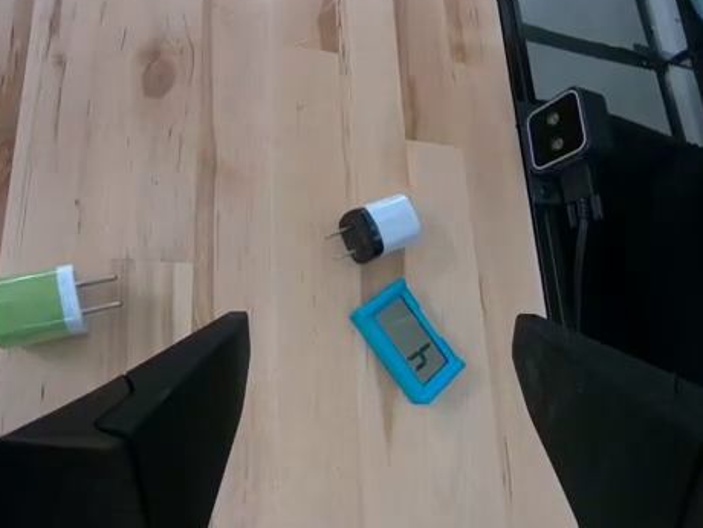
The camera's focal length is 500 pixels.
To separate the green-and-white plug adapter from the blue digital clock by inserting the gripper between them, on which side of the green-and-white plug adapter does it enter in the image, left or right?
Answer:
right
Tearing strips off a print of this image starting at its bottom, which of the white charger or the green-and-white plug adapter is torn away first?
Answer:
the green-and-white plug adapter
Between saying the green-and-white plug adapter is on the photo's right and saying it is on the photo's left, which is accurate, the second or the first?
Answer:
the second
